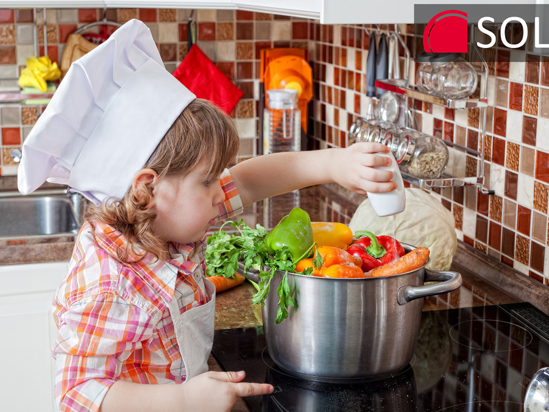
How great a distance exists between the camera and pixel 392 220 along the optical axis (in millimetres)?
1319

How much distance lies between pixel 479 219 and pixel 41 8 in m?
1.46

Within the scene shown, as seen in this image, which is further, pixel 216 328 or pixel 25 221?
pixel 25 221

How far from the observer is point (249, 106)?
2.38 m

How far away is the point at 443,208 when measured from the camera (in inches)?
53.3

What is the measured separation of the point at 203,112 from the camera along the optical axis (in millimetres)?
894

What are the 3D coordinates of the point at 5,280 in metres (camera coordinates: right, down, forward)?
(-0.63, 0.18, 1.67)

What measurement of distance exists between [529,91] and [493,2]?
18 cm

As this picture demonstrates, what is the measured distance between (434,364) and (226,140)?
0.45m

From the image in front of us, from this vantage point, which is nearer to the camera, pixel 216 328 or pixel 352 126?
pixel 216 328

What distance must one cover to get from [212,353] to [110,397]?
289mm

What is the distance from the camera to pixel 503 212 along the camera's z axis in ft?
4.45

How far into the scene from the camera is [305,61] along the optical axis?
2318 millimetres

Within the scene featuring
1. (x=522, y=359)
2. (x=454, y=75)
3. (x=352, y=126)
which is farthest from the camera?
(x=352, y=126)

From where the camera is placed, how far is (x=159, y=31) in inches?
88.5

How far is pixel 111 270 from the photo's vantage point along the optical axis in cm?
84

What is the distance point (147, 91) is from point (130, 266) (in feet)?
0.70

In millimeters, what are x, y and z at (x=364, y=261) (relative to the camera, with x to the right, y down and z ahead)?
(129, 80, 1012)

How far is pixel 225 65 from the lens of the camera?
2.33 metres

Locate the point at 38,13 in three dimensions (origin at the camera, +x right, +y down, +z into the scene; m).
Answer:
(-0.71, -0.58, 2.14)

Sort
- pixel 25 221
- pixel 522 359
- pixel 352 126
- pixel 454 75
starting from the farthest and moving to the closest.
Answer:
pixel 25 221
pixel 352 126
pixel 454 75
pixel 522 359

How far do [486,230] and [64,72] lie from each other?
138cm
